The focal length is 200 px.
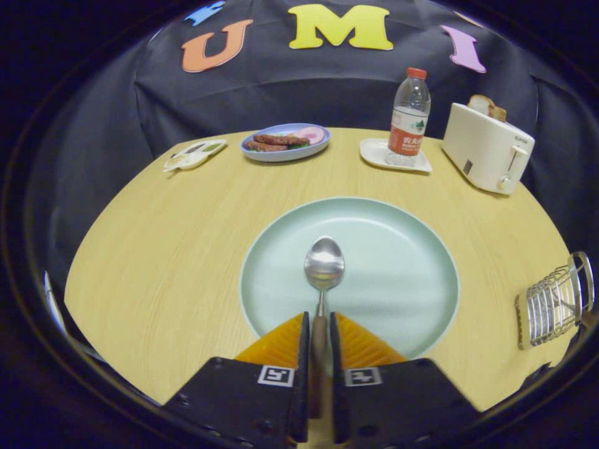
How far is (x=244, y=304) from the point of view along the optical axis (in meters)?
0.141

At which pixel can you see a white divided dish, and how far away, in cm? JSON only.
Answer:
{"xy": [194, 154], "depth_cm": 44.5}

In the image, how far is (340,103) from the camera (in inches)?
21.27

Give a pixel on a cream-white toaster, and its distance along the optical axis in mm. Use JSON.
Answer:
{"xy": [485, 149], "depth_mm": 207}

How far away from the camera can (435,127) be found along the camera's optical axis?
509mm

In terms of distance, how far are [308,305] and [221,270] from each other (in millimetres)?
104

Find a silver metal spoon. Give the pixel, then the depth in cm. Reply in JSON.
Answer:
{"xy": [324, 264], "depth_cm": 18.2}

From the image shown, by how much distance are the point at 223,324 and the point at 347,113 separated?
707 mm

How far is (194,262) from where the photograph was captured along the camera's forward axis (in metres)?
0.215

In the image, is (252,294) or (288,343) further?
(252,294)

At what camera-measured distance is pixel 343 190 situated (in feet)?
0.953

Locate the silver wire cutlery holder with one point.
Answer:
(553, 302)

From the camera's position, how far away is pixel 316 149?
1.204 ft

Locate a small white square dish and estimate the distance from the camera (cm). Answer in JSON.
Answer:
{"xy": [375, 156], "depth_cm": 36.7}

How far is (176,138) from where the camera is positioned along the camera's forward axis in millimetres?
706

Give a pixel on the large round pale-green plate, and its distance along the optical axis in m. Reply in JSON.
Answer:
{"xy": [407, 249], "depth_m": 0.193}

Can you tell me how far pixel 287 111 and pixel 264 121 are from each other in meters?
0.094

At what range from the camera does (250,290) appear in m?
0.163

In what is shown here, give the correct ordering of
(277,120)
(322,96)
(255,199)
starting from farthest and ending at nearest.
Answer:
1. (277,120)
2. (322,96)
3. (255,199)

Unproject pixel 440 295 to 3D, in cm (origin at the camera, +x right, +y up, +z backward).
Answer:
(12.7, -7.6, -13.9)

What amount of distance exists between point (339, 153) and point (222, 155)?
28.4 centimetres

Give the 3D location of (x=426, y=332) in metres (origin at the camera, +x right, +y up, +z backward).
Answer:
(0.103, -0.106, -0.119)

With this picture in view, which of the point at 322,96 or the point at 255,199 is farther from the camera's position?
the point at 322,96
